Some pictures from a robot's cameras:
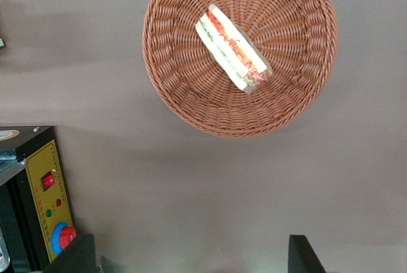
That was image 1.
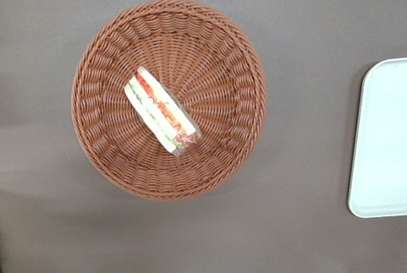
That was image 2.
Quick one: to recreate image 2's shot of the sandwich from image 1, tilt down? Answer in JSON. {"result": "no"}
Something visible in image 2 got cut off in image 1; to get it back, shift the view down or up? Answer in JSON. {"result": "up"}
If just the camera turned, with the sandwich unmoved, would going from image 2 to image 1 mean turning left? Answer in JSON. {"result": "yes"}
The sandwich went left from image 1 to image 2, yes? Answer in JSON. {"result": "yes"}
